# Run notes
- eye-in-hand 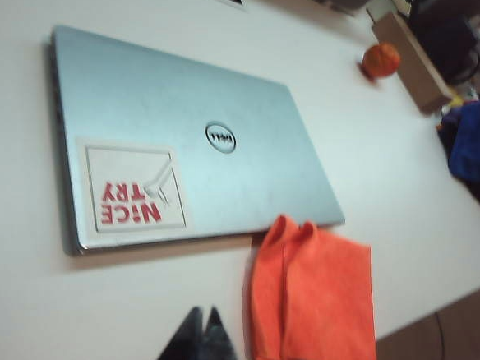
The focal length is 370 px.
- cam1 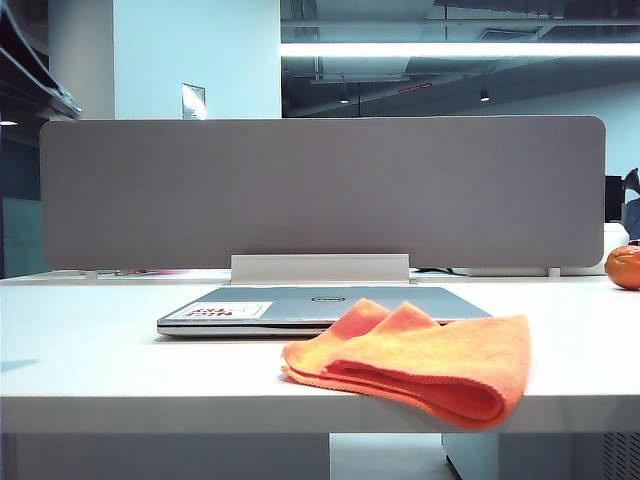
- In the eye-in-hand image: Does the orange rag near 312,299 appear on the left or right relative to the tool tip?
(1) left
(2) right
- 2
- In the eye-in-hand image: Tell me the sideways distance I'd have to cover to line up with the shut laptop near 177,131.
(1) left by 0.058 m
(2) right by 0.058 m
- 1
